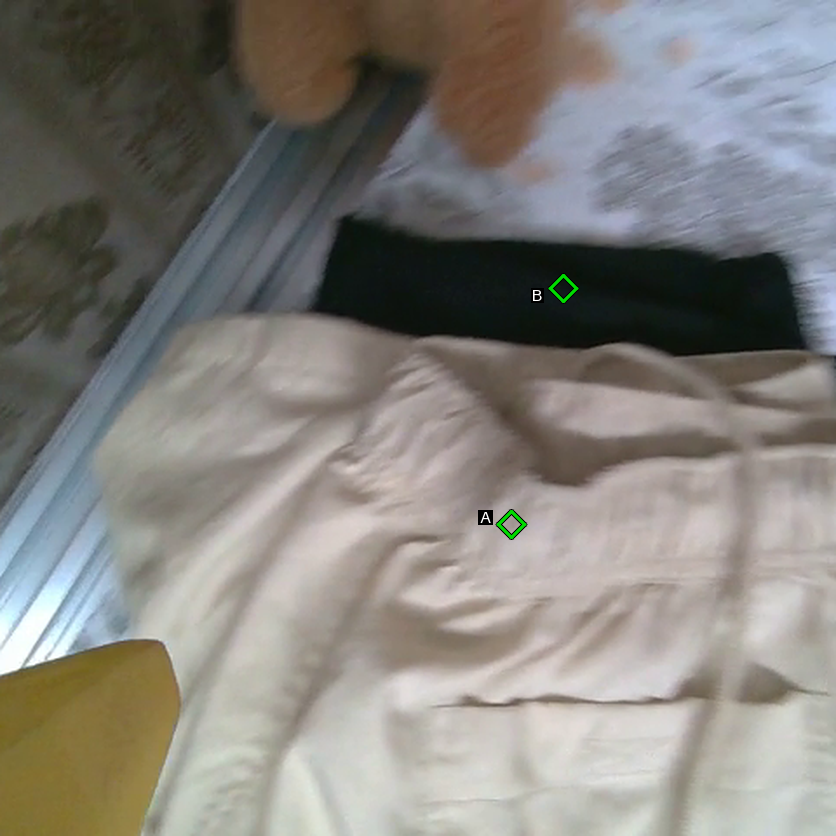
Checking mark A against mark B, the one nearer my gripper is mark A.
